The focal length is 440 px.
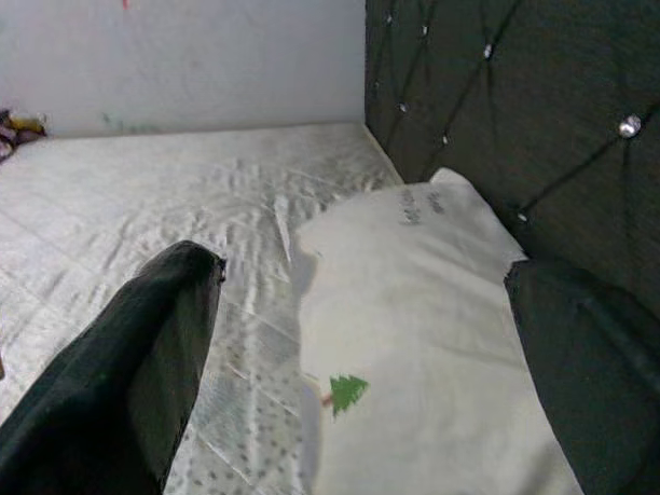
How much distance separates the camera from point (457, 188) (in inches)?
28.05

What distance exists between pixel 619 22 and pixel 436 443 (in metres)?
0.417

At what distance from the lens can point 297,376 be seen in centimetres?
61.2

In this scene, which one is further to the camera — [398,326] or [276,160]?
[276,160]

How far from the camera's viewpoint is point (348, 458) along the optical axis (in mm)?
390

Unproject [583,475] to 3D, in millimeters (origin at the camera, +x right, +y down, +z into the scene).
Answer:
(45, 40, 77)

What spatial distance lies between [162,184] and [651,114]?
1029 mm

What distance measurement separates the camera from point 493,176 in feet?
2.168

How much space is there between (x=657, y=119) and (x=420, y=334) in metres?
0.281

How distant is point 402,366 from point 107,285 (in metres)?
0.593

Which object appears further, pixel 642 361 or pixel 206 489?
pixel 206 489

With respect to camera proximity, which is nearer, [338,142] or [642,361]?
[642,361]

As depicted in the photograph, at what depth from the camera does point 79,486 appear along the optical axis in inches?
2.06

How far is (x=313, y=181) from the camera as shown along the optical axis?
1118 millimetres

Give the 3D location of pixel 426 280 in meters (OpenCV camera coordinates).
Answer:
(0.108, 0.038, 0.488)

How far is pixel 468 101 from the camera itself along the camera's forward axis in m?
0.712

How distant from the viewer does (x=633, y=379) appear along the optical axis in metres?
0.064

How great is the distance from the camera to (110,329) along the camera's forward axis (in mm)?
63

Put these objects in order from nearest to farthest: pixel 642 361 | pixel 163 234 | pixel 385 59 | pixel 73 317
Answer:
pixel 642 361, pixel 73 317, pixel 163 234, pixel 385 59

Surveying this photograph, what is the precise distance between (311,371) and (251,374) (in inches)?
6.19

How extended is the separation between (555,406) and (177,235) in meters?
0.909

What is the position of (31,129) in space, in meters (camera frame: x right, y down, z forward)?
(-0.956, -0.377, 1.402)

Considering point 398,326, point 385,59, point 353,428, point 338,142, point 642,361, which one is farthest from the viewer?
point 338,142
